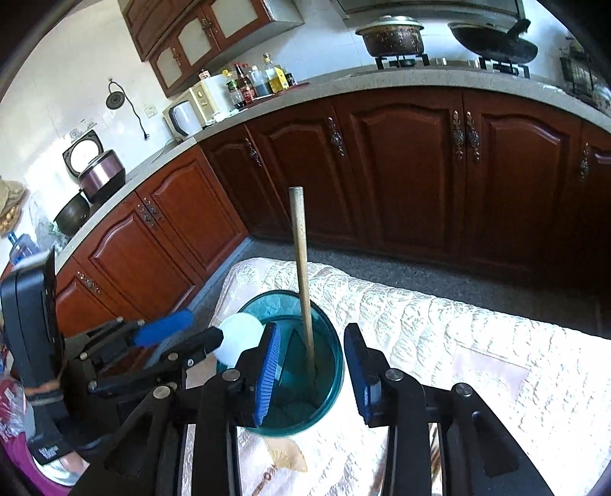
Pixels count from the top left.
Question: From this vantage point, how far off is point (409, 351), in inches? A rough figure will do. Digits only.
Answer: 10

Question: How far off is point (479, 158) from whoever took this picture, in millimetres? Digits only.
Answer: 484

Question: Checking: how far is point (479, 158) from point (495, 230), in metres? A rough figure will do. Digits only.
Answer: 0.27

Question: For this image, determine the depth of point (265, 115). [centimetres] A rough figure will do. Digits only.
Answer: 74

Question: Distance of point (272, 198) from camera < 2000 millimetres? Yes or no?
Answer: yes

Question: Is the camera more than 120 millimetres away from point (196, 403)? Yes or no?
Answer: no

